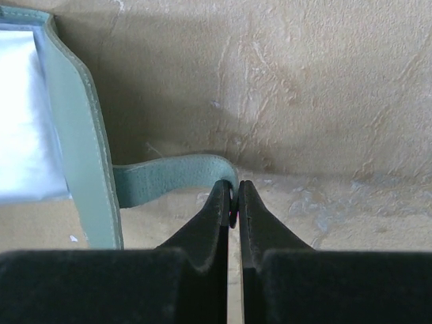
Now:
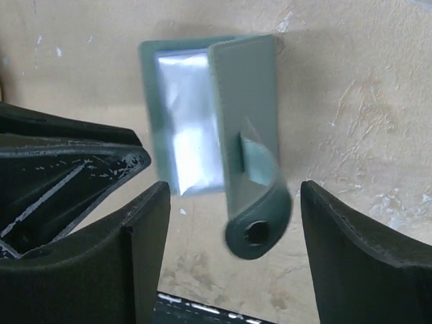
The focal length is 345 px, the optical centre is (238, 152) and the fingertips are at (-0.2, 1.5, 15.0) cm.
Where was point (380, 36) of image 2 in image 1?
out of view
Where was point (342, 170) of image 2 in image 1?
[244, 163]
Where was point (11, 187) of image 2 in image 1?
out of view
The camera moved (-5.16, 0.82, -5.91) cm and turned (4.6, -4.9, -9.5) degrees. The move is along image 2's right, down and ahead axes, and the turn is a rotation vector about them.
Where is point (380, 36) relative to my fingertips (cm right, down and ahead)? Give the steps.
Same point in image 1: out of view, so can't triangulate
Estimated depth ≈ 18.2 cm
Right of the camera = (x − centre x) × depth ÷ focal length = (380 − 238) × 18.2 ÷ 345 = 7.5 cm
Down from the camera = (y − centre y) × depth ÷ focal length = (36 − 152) × 18.2 ÷ 345 = -6.1 cm
From the fingertips = (right, down, depth) − fingertips = (7.5, -6.1, 18.2) − (-0.2, 1.5, 15.0) = (7.7, -7.6, 3.2) cm
Between the fingers? no
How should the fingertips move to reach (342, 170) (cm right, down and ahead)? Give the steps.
Same point in image 1: (244, 163)
Lens distortion: small
With the camera's turn undone = (244, 163) rotated by (-4.6, 4.9, 9.5) degrees = (269, 194)
Disparity in x = 269 − 342 = -73 px
Pixels from centre = 269 − 238 = 31 px
Depth = (focal length × move right − pixels from centre × move ahead) ÷ disparity = (345 × (-5.16) − 31 × (-5.91)) ÷ (-73) = (-1780.2 − (-183.21)) ÷ (-73) = -1596.99 ÷ (-73) = 21.9 cm
Right of the camera = (x − centre x) × depth ÷ focal length = (342 − 238) × 21.9 ÷ 345 = 6.6 cm
Down from the camera = (y − centre y) × depth ÷ focal length = (170 − 152) × 21.9 ÷ 345 = 1.1 cm
From the fingertips = (right, down, depth) − fingertips = (6.6, 1.1, 21.9) − (-0.2, 1.5, 15.0) = (6.8, -0.4, 6.9) cm
Between the fingers? no
